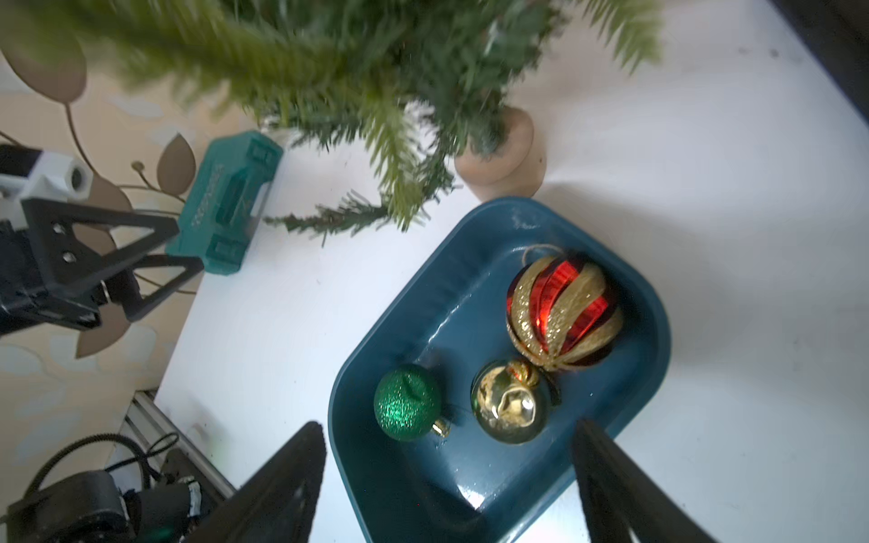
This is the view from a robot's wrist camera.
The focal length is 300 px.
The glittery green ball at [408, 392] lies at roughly two hundred fifty-four millimetres from the camera.
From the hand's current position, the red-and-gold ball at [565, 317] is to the right.
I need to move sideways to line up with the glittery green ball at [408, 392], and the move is twenty-eight millimetres left.
